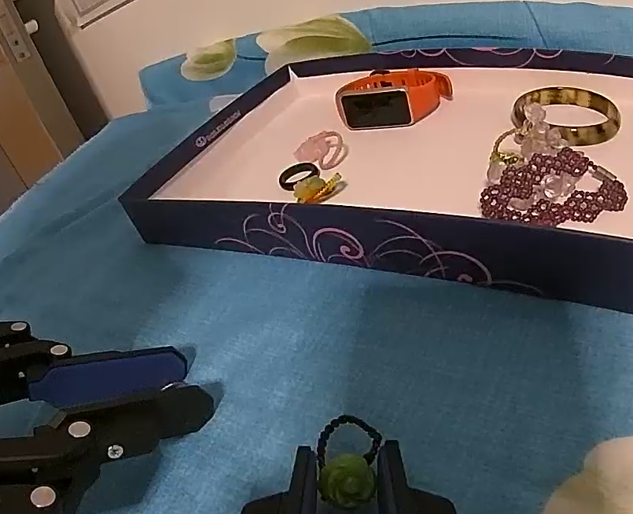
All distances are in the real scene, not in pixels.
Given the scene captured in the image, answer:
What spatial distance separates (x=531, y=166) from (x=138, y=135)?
15.07 inches

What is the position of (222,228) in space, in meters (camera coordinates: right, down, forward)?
(-0.044, -0.014, 0.224)

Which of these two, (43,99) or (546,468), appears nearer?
(546,468)

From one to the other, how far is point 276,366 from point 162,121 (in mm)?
370

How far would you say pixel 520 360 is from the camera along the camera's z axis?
13.8 centimetres

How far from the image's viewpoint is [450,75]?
0.301 metres

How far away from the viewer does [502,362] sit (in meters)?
0.140

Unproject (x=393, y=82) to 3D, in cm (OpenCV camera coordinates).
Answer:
(5.1, -12.3, 31.8)

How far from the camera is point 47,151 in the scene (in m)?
0.589

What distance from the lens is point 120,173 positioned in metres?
0.382

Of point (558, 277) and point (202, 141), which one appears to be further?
point (202, 141)

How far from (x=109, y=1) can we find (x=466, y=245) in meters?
0.608

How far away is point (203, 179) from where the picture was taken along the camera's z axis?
299 mm

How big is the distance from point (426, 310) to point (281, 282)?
2.60 inches

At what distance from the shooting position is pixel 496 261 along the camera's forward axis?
154 millimetres

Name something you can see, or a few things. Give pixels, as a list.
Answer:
- green rose ring (345, 484)

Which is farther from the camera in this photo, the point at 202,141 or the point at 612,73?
the point at 202,141

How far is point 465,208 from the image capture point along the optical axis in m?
0.204
